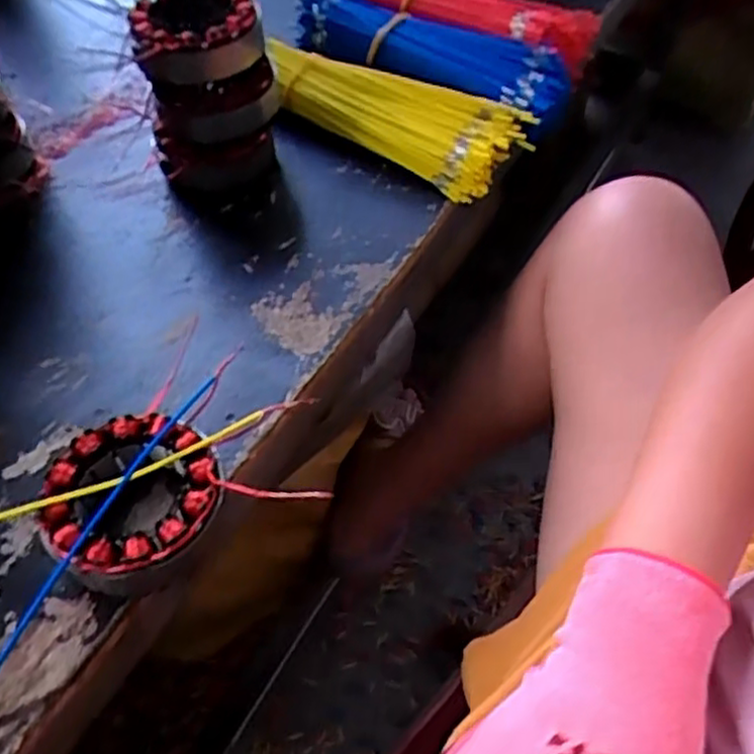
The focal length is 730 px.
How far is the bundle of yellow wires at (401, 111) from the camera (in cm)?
58.1
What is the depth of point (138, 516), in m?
0.348
